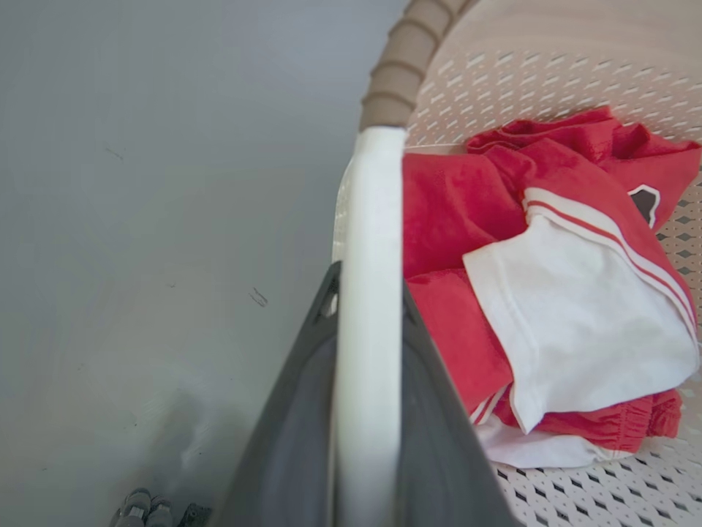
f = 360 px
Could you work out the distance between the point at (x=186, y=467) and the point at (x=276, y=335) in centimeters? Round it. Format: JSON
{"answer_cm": 15}
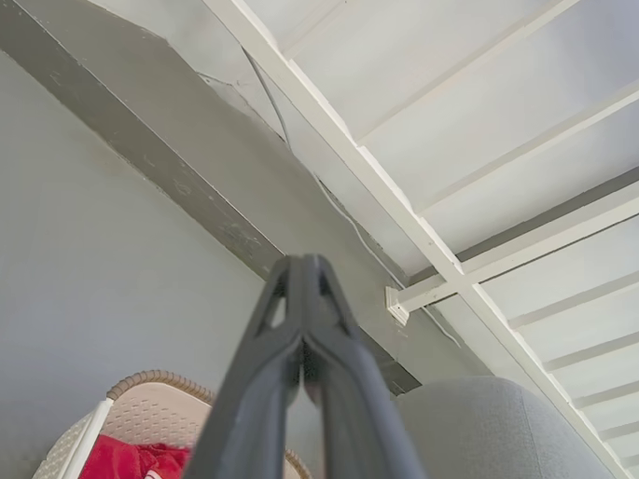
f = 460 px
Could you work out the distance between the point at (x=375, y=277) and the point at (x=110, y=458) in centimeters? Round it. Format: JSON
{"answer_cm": 73}
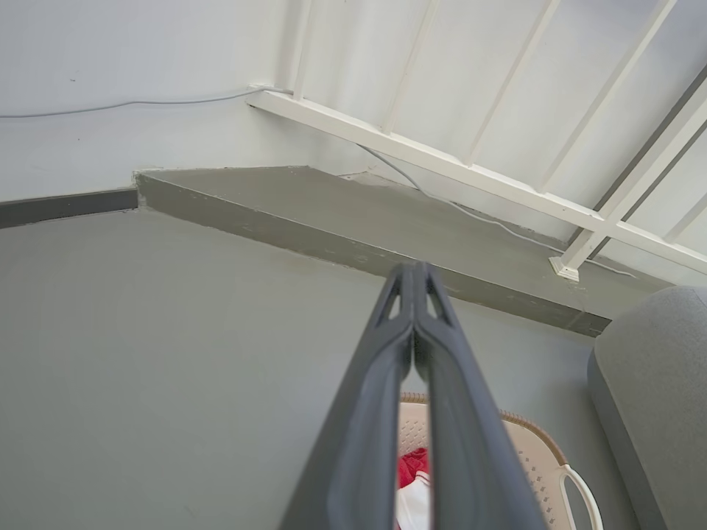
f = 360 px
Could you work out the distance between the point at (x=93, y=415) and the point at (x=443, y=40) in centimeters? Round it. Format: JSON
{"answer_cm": 96}
